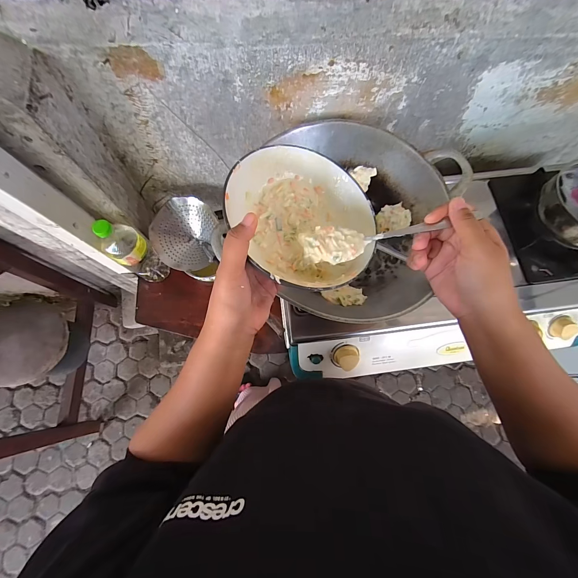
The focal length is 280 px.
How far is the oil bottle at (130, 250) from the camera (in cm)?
65.2
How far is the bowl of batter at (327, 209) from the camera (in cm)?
32.9
